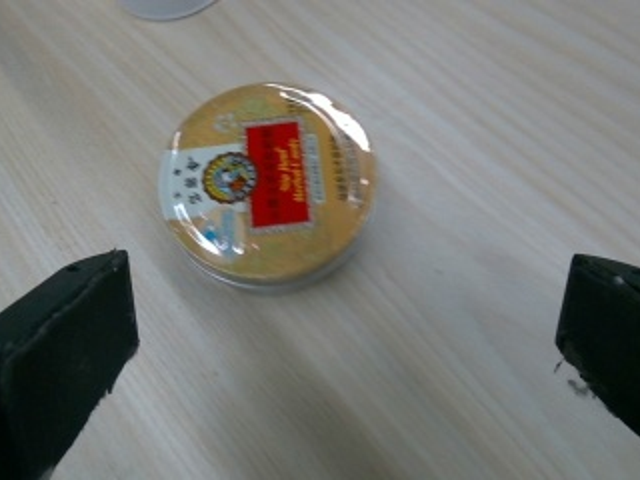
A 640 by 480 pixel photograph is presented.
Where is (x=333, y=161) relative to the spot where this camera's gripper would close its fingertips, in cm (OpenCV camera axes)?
(-0.1, -3.1, 2.4)

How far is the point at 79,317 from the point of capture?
6.9 centimetres

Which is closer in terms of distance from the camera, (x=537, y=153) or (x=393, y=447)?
(x=393, y=447)

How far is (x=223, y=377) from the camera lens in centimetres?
13.6

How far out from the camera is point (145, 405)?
0.13m

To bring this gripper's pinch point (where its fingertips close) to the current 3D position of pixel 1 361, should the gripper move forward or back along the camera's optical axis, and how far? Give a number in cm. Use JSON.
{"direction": "back", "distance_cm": 5.8}

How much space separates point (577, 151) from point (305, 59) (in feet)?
0.36

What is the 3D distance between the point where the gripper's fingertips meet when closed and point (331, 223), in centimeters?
2.1

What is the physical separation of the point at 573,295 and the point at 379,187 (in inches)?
3.32

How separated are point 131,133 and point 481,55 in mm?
144

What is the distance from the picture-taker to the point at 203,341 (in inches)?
5.52

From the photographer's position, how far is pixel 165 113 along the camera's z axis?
6.72 inches

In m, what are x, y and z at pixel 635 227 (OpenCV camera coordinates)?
(0.109, -0.005, 0.153)

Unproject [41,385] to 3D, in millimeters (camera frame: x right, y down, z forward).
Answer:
(-40, 21, 61)

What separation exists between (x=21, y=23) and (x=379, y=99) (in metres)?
0.16

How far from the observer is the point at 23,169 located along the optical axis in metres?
0.16

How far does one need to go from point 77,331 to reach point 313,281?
0.09m

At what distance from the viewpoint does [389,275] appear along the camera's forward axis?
14.7 centimetres

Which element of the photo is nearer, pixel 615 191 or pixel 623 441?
pixel 623 441

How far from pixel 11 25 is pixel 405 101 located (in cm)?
17.9

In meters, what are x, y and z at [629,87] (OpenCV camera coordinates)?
(0.121, -0.060, 0.173)

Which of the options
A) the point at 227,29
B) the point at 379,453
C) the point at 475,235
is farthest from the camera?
the point at 227,29

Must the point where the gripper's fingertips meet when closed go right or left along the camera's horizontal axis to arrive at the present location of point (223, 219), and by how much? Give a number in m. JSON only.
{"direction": "left", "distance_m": 0.034}

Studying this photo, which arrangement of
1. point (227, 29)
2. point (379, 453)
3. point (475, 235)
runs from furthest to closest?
point (227, 29), point (475, 235), point (379, 453)

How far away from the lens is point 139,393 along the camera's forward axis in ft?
0.44

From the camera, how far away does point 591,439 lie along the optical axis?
130mm

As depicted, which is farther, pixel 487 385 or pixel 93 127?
pixel 93 127
